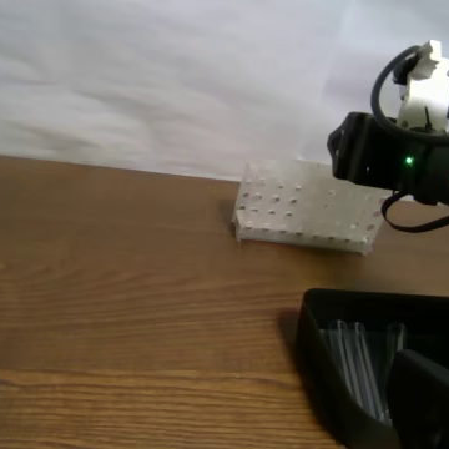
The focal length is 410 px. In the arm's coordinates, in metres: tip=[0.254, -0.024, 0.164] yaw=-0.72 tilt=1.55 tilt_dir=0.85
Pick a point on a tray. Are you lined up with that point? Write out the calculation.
Tray: at (445, 326)
Spot straight below the gripper: below the image
Offset right in the image ≈ 0.268 m
Offset up in the image ≈ 0.248 m
Image right, in the arm's axes = (cos(yaw), sin(yaw)) = (cos(-0.72), sin(-0.72)) = (0.752, -0.659)
Image up, in the arm's axes = (-sin(yaw), cos(yaw)) = (0.659, 0.752)
Move = offset right * image right + offset up * image up = 0.268 * (0.752, -0.659) + 0.248 * (0.659, 0.752) = (0.365, 0.010) m
Target = tip + move = (0.254, -0.024) + (0.365, 0.010) = (0.619, -0.014) m
Distance to move = sqrt(0.365^2 + 0.010^2) = 0.365 m
Lined up (within 0.02 m)? 0.365 >= 0.02, so no
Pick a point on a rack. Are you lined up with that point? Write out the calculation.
Rack: at (308, 205)
Spot straight below the gripper: below the image
Offset right in the image ≈ 0.143 m
Offset up in the image ≈ 0.385 m
Image right, in the arm's axes = (cos(yaw), sin(yaw)) = (cos(-0.72), sin(-0.72)) = (0.752, -0.659)
Image up, in the arm's axes = (-sin(yaw), cos(yaw)) = (0.659, 0.752)
Move = offset right * image right + offset up * image up = 0.143 * (0.752, -0.659) + 0.385 * (0.659, 0.752) = (0.361, 0.195) m
Target = tip + move = (0.254, -0.024) + (0.361, 0.195) = (0.615, 0.171) m
Distance to move = sqrt(0.361^2 + 0.195^2) = 0.410 m
Lined up (within 0.02 m)? 0.410 >= 0.02, so no
